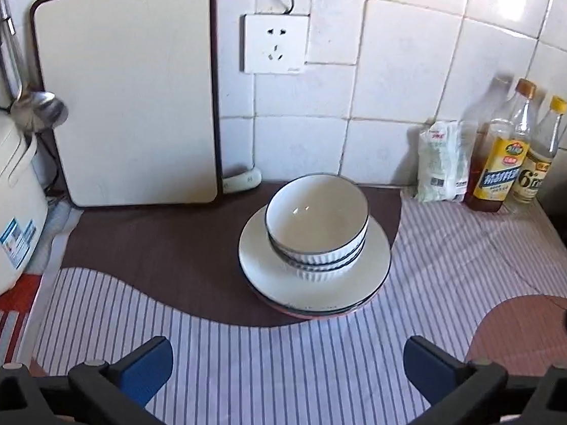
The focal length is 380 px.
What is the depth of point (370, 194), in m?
0.654
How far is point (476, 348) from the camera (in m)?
0.460
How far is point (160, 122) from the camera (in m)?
0.510
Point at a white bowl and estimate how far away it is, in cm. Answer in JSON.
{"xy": [317, 217], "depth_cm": 45.0}
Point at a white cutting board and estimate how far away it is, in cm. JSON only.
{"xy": [126, 54], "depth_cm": 43.7}
